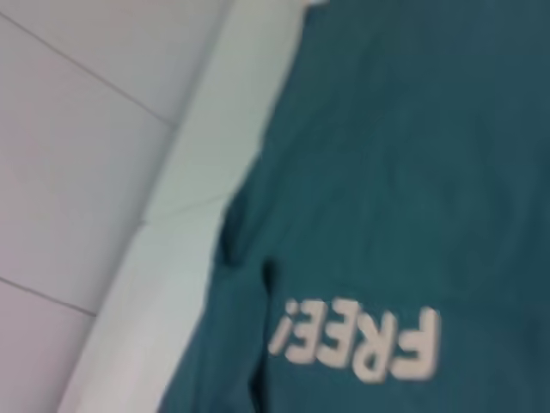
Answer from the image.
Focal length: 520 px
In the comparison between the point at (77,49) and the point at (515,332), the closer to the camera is the point at (515,332).
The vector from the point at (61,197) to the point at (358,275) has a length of 659 millimeters.
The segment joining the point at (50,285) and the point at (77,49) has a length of 424 millimeters.
